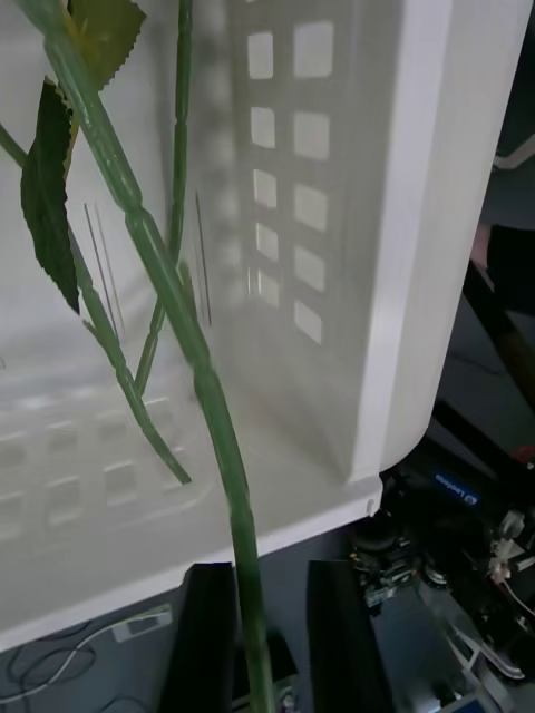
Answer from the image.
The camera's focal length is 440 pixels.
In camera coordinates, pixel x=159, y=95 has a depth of 7.1 inches.
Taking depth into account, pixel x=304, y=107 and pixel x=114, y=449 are 6.8 inches apart.
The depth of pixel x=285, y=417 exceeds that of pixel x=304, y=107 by 3.0 inches.
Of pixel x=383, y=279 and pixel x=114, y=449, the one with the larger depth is pixel x=114, y=449.
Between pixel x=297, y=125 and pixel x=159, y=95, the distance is 2.5 inches.
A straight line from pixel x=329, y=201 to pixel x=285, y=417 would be 4.5 inches long.
